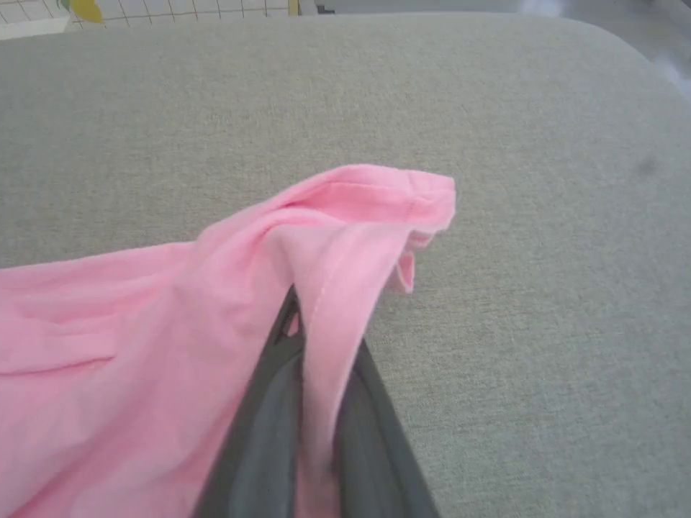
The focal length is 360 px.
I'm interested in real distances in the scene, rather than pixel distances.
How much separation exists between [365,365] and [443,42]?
1.052 ft

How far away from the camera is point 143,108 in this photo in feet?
0.75

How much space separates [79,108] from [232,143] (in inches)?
4.57

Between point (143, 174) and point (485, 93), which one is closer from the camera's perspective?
point (143, 174)

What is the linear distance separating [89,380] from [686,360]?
275 mm

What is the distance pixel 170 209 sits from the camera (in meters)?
0.19

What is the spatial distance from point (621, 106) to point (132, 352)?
371 millimetres

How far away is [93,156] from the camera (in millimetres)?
202

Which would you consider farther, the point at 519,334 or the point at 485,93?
the point at 485,93

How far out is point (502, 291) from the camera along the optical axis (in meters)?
0.19

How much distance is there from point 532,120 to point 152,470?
0.992 ft

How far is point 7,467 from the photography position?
0.370 feet

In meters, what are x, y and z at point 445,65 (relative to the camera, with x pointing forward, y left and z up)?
(0.288, -0.078, 0.152)

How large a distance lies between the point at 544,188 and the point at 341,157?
0.411ft

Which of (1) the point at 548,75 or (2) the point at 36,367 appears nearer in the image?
(2) the point at 36,367

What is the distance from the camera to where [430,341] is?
0.17m

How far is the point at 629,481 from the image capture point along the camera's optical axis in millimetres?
160

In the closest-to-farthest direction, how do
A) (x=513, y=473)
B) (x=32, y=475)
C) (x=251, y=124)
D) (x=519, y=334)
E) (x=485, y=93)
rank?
(x=32, y=475), (x=513, y=473), (x=519, y=334), (x=251, y=124), (x=485, y=93)

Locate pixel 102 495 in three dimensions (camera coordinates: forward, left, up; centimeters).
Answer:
(11.7, 8.7, -8.6)

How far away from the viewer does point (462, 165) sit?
231 mm

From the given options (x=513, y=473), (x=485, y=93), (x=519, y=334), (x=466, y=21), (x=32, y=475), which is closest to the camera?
(x=32, y=475)

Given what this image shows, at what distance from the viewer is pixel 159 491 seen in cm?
12.0

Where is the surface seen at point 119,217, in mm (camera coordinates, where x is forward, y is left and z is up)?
(183, 125, 23)
